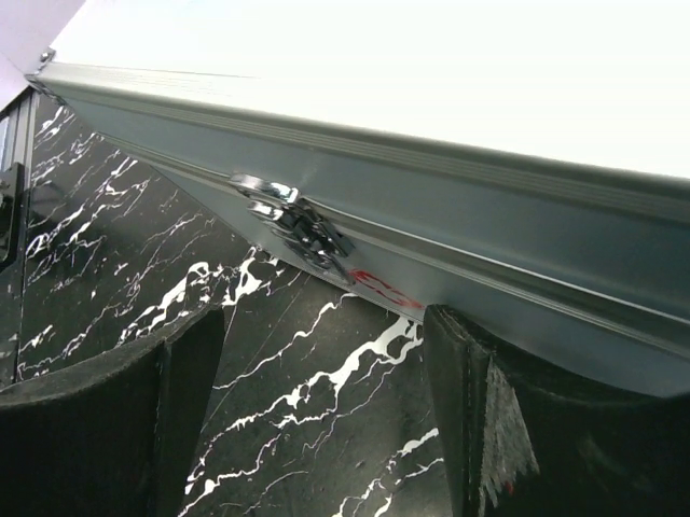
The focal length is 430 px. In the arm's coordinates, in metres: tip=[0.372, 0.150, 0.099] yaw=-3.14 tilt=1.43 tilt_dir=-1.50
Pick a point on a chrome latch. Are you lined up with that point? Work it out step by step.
Chrome latch: pixel (278, 205)
Where the gripper would land if it went straight down: (400, 370)
Error right in the picture ≈ 0.005 m (as if seen from straight overhead; perspective puts the point's pixel left of the landing spot)
Error up in the picture ≈ 0.018 m
Picture right, in the arm's axes = (cos(yaw), sin(yaw)) = (cos(-3.14), sin(-3.14)) = (-1.000, -0.002)
Picture up, in the arm's axes = (-sin(yaw), cos(yaw)) = (0.002, -1.000)
Move = error right * picture right + error up * picture up = 0.005 * (-1.000, -0.002) + 0.018 * (0.002, -1.000) = (-0.005, -0.018) m
New position = tip + move = (0.372, 0.150) + (-0.005, -0.018) = (0.367, 0.132) m
Distance to move = sqrt((-0.005)^2 + (-0.018)^2) = 0.019 m
Lined up (within 0.02 m)? 0.019 < 0.02, so yes
